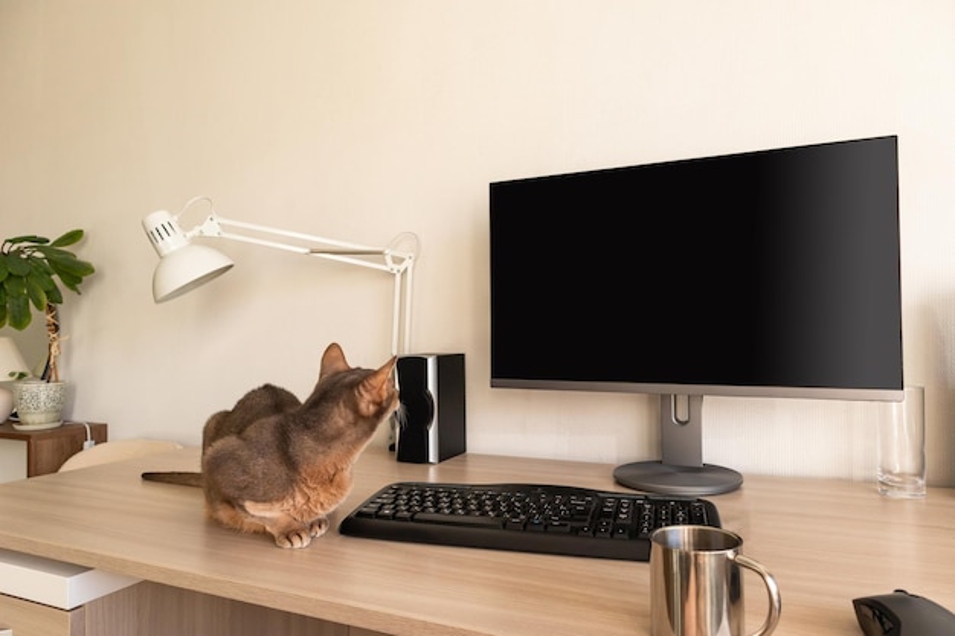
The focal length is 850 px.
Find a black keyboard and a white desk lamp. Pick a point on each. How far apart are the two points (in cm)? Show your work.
Black keyboard: pixel (525, 519), depth ≈ 95.9 cm
White desk lamp: pixel (212, 264), depth ≈ 138.5 cm
Difference in the image plane ≈ 58.0 cm
Depth difference = 138.5 − 95.9 = 42.6 cm
Total distance = √(difference in the image plane² + depth difference²) = √(58.0² + 42.6²) = 72.0 cm
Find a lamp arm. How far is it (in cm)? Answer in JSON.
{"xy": [328, 252], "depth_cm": 152.2}
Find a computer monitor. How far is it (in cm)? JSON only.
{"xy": [704, 285], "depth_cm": 118.4}
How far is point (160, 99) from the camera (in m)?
1.914
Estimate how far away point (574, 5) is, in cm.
141.5
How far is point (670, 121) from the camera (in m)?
1.342
